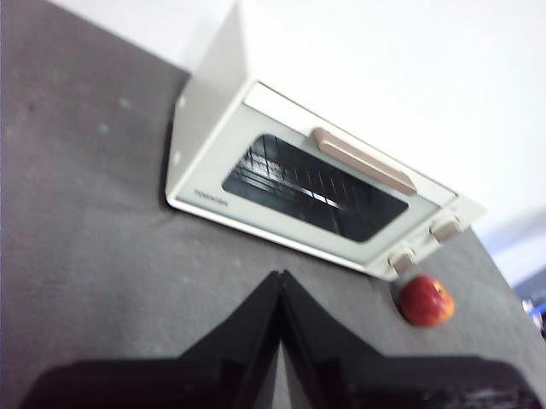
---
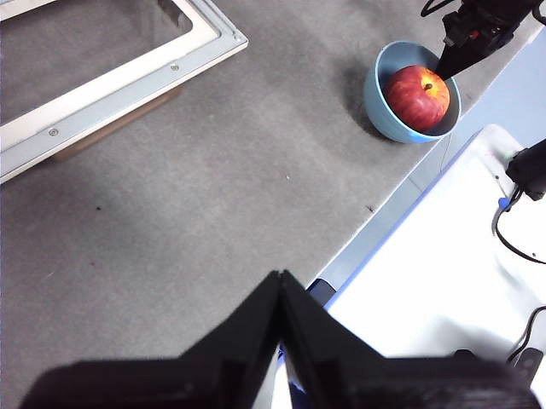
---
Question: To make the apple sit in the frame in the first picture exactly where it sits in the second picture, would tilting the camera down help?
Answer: yes

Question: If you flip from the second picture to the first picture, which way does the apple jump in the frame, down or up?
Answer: down

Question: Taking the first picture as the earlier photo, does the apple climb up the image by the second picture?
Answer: yes

